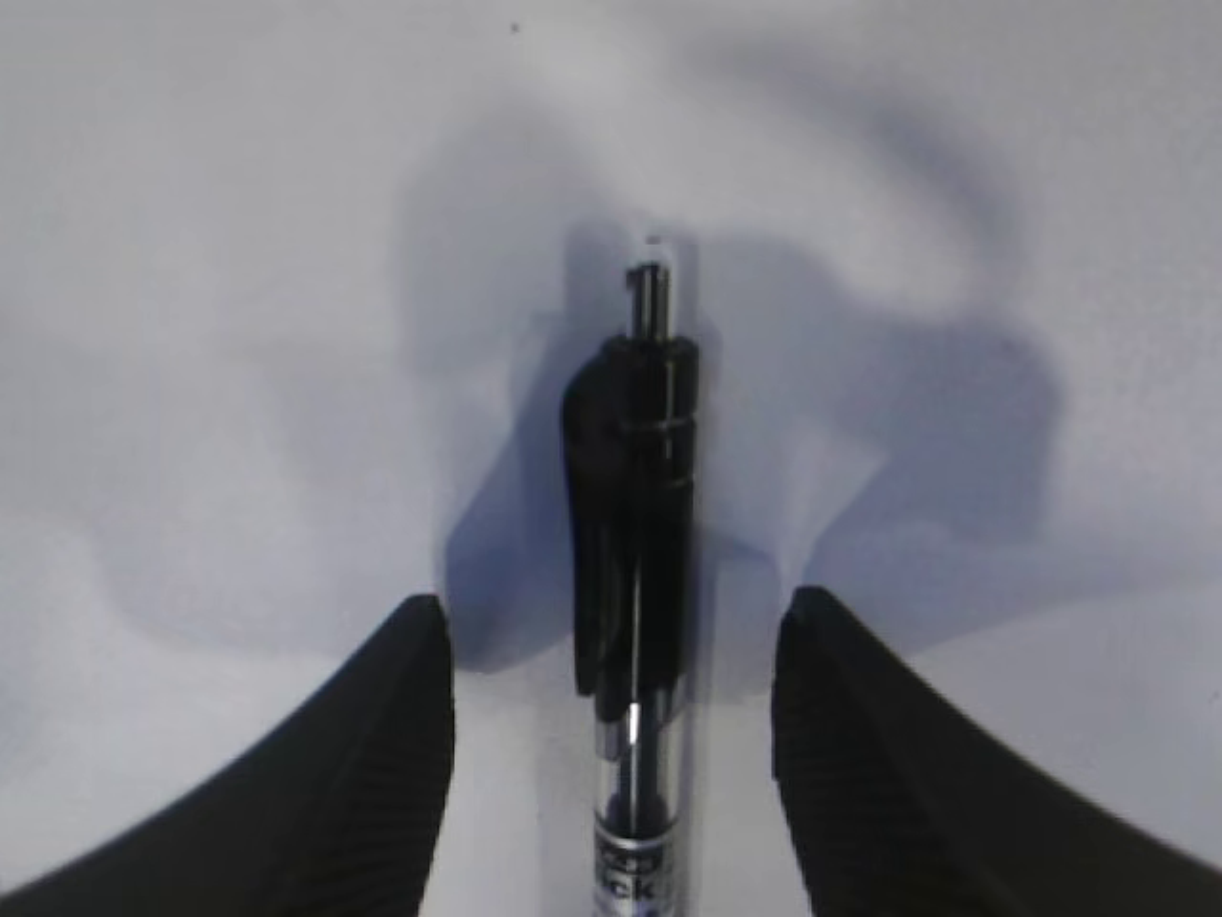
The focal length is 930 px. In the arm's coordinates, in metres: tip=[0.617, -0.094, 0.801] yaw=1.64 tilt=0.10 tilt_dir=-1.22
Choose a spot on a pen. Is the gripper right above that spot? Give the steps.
Pen: at (638, 575)
Where the gripper would land: (604, 618)
Gap right in the image ≈ 0.005 m
Gap up in the image ≈ 0.011 m
Image right, in the arm's axes = (cos(yaw), sin(yaw)) = (cos(1.64), sin(1.64)) = (-0.069, 0.998)
Image up, in the arm's axes = (-sin(yaw), cos(yaw)) = (-0.998, -0.069)
Move = gap right × image right + gap up × image up = 0.005 × (-0.069, 0.998) + 0.011 × (-0.998, -0.069) = (-0.011, 0.004) m
New position = tip + move = (0.617, -0.094) + (-0.011, 0.004) = (0.606, -0.090) m
Distance to move = √((-0.011)² + 0.004²) = 0.012 m
Lined up (within 0.02 m)? 0.012 < 0.02, so yes
